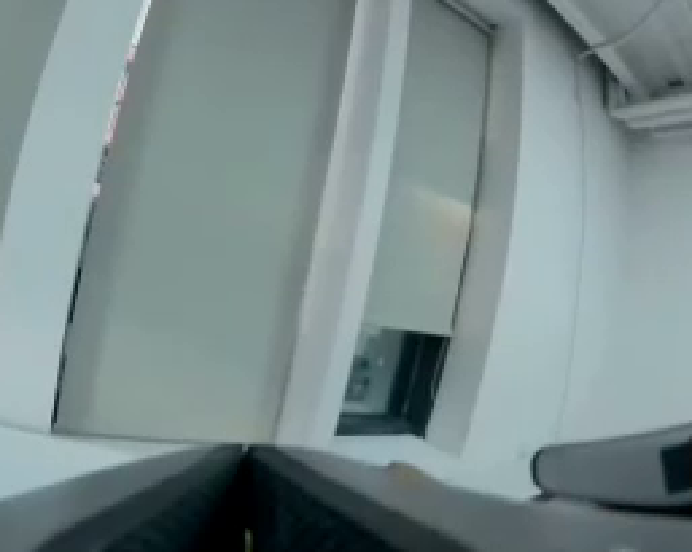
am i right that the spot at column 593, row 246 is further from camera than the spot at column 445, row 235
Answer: yes
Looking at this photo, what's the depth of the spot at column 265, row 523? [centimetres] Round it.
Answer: 10
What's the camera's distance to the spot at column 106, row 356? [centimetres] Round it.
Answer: 113
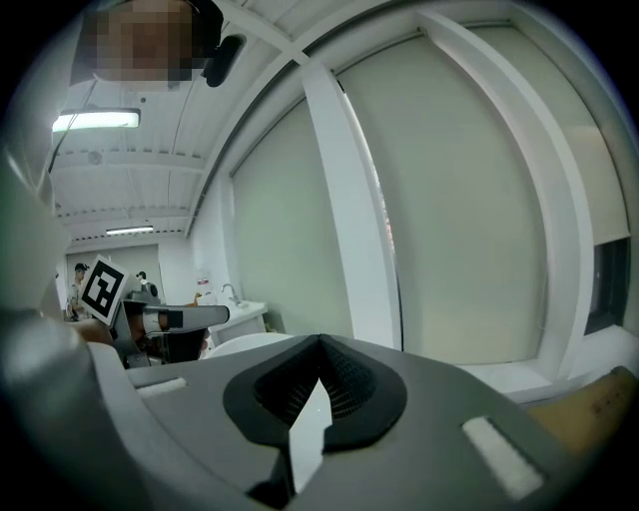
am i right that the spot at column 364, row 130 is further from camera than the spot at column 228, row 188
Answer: no
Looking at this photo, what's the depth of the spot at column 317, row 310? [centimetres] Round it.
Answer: 108
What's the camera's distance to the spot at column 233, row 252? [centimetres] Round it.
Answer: 183
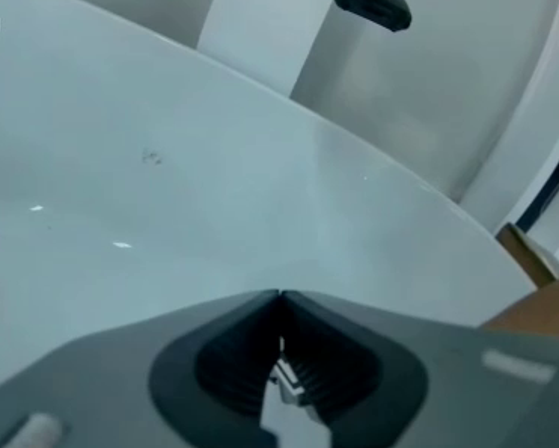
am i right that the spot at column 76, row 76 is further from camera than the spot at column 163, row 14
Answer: no
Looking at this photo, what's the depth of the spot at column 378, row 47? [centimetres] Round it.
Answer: 45
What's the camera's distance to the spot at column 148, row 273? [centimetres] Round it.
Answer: 42
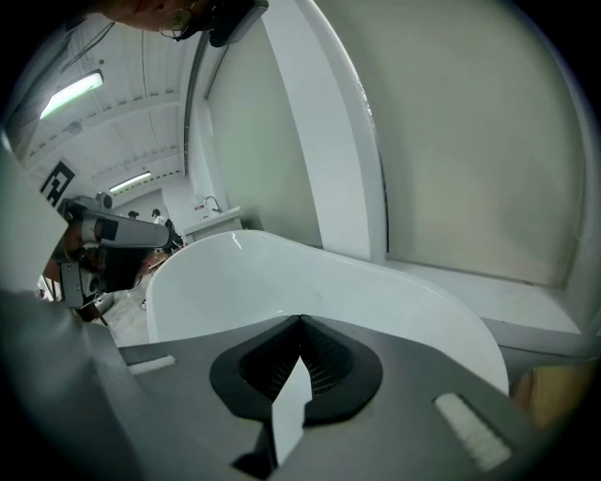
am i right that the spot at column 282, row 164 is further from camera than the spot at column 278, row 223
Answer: no
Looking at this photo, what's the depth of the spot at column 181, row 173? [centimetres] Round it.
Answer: 398
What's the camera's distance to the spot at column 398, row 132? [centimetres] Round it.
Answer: 35
